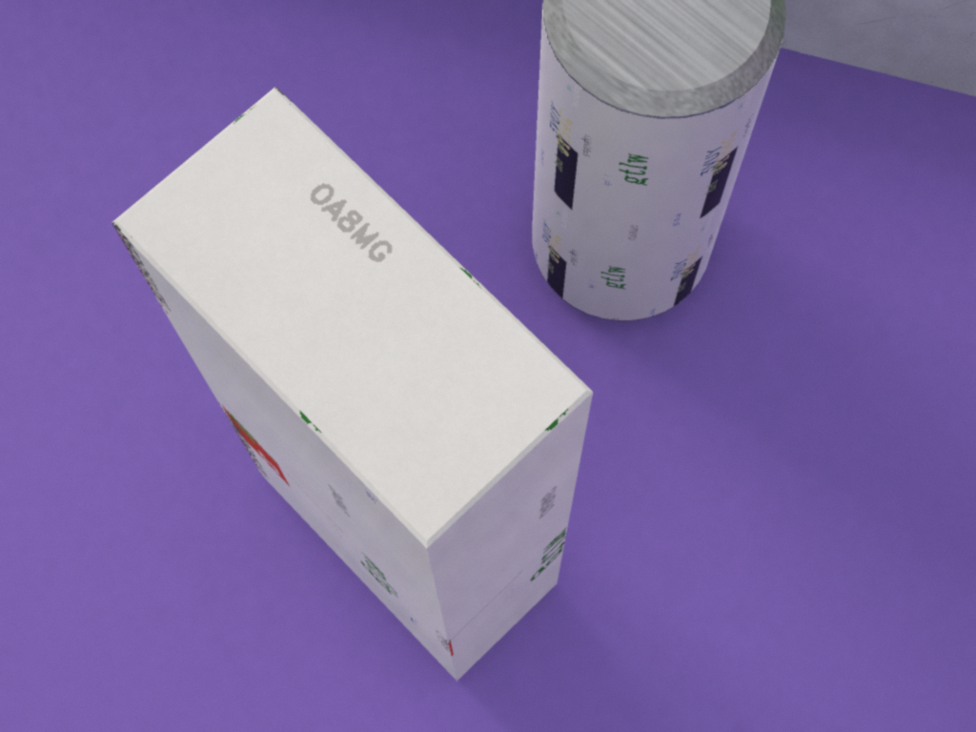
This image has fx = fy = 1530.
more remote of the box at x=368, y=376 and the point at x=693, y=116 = point at x=693, y=116
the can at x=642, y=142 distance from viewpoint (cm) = 33.7
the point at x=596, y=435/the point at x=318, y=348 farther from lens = point at x=596, y=435
